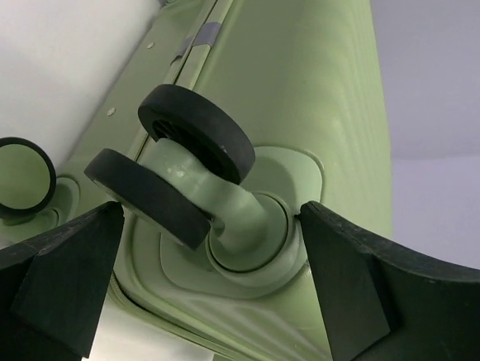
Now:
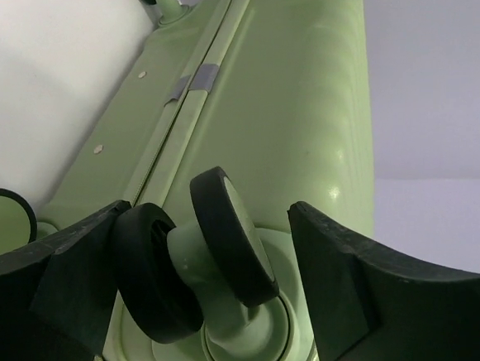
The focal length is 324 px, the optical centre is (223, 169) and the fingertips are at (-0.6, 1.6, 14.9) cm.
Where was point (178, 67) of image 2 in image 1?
[183, 32]
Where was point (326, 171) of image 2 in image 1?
[325, 98]
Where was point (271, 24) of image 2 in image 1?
out of view
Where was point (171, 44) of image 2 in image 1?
[177, 16]
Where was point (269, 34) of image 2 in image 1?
out of view
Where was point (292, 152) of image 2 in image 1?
[291, 84]
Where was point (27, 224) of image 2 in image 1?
[47, 174]
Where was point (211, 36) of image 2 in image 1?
[213, 0]
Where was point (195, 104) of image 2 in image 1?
[198, 57]
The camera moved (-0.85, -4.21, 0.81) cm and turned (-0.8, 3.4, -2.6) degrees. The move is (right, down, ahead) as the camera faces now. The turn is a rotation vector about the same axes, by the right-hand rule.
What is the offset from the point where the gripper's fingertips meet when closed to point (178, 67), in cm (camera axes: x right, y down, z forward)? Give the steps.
Match in image 1: (183, 32)
Lens distortion: small
Without the rotation = (183, 32) rotated by (0.8, -3.4, 2.6) degrees = (169, 23)
Parallax in y = 23 - 67 = -44 px
Pixels from centre = 23 - 169 = -146 px
Depth = (focal length * move down - pixels from centre * move ahead) / parallax = (324 * (-4.21) - (-146) * 0.81) / (-44) = (-1364.04 - (-118.26)) / (-44) = -1245.78 / (-44) = 28.3 cm
Right of the camera = (x - centre x) * depth / focal length = (178 - 223) * 28.3 / 324 = -3.9 cm
Down from the camera = (y - centre y) * depth / focal length = (67 - 169) * 28.3 / 324 = -8.9 cm
From the fingertips = (right, down, depth) - fingertips = (-3.9, -8.9, 28.3) - (-0.6, 1.6, 14.9) = (-3.3, -10.5, 13.4) cm
Between the fingers? no
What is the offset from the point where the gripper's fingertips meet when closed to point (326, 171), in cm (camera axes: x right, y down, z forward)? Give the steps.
Match in image 1: (325, 98)
Lens distortion: small
Without the rotation = (325, 98) rotated by (0.8, -3.4, 2.6) degrees = (308, 99)
Parallax in y = 99 - 171 = -72 px
Pixels from centre = 99 - 169 = -70 px
Depth = (focal length * move down - pixels from centre * move ahead) / parallax = (324 * (-4.21) - (-70) * 0.81) / (-72) = (-1364.04 - (-56.7)) / (-72) = -1307.34 / (-72) = 18.2 cm
Right of the camera = (x - centre x) * depth / focal length = (326 - 223) * 18.2 / 324 = 5.8 cm
Down from the camera = (y - centre y) * depth / focal length = (171 - 169) * 18.2 / 324 = 0.1 cm
From the fingertips = (right, down, depth) - fingertips = (5.8, 0.1, 18.2) - (-0.6, 1.6, 14.9) = (6.4, -1.5, 3.3) cm
Between the fingers? no
